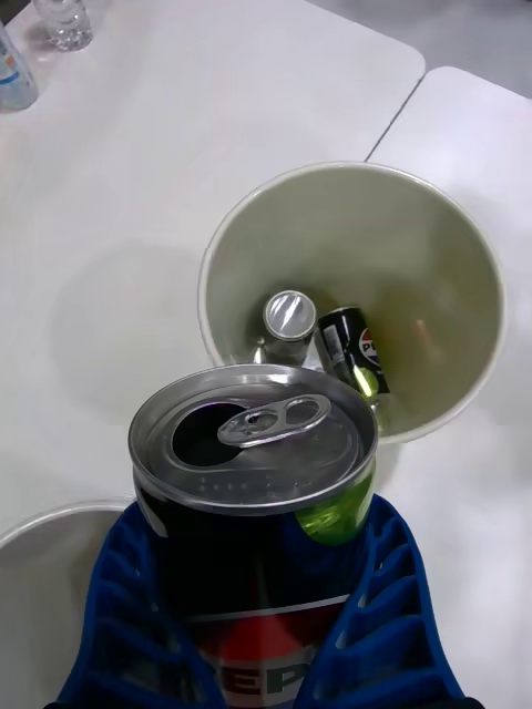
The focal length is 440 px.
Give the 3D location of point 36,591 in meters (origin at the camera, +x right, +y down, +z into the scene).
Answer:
(-0.160, 0.164, 0.303)

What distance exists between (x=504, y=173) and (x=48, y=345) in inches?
25.20

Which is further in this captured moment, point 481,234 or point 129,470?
point 129,470

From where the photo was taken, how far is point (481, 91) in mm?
633

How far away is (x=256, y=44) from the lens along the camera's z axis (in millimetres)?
663

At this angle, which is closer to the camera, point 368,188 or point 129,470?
point 368,188

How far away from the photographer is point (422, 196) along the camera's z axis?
32.1 centimetres

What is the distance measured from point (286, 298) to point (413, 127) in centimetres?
36.9

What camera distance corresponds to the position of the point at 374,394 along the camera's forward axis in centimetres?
43.3

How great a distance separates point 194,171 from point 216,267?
337mm

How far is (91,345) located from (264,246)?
26.9cm

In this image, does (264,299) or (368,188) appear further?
(264,299)

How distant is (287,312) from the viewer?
0.44m

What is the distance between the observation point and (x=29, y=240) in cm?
56.9

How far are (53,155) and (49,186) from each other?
52 mm

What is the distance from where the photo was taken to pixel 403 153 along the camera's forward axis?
0.60m

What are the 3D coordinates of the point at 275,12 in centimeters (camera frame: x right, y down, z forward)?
(1.7, -54.5, 68.2)

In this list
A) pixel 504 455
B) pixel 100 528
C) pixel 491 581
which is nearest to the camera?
pixel 100 528

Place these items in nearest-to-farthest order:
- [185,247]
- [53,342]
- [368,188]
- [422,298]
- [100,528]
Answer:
1. [100,528]
2. [368,188]
3. [422,298]
4. [53,342]
5. [185,247]

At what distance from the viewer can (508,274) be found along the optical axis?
544 mm

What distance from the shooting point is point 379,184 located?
13.02 inches

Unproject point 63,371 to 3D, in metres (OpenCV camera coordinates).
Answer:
(-0.239, 0.018, 0.518)

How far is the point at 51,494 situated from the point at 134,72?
607mm
